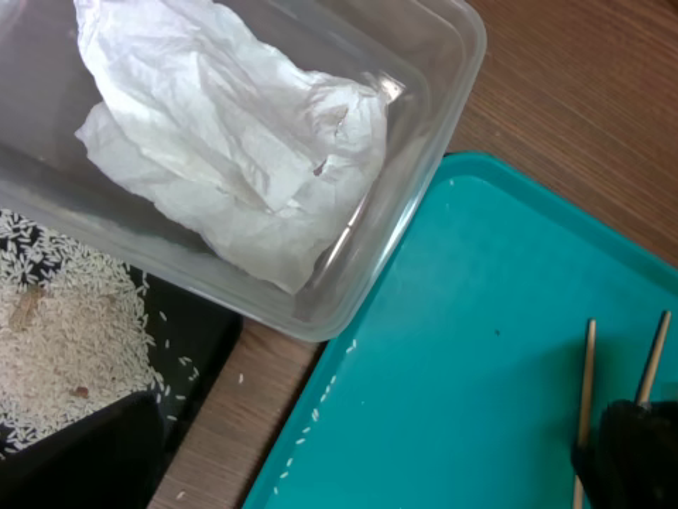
distance the surface at (362, 272) to the crumpled white napkin near (242, 142): 9.8 cm
measured distance the surface at (408, 413) to the surface at (139, 482): 27.1 cm
the crumpled white napkin near (242, 142) distance from lens: 25.6 cm
the surface at (211, 187) z-depth: 29.5 cm
further back: the surface at (9, 233) or the surface at (362, 272): the surface at (9, 233)
